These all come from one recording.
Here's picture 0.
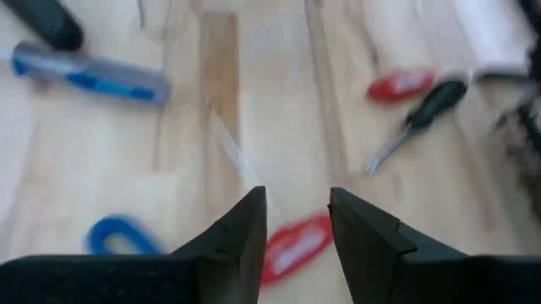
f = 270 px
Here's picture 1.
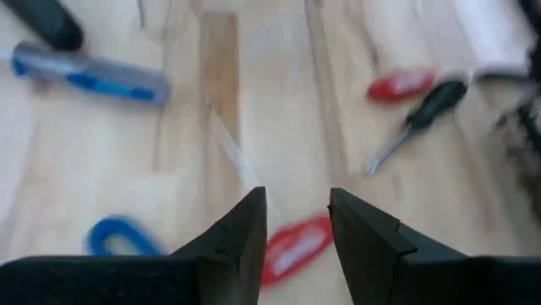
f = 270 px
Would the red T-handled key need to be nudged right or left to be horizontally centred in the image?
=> left
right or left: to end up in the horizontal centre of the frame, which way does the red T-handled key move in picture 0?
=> left
